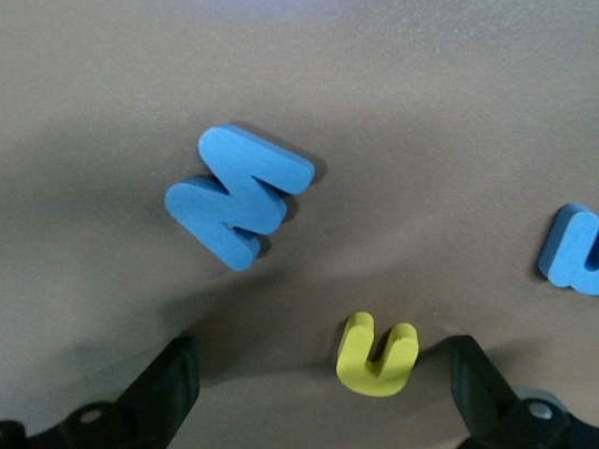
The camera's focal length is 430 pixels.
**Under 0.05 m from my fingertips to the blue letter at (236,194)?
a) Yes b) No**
b) No

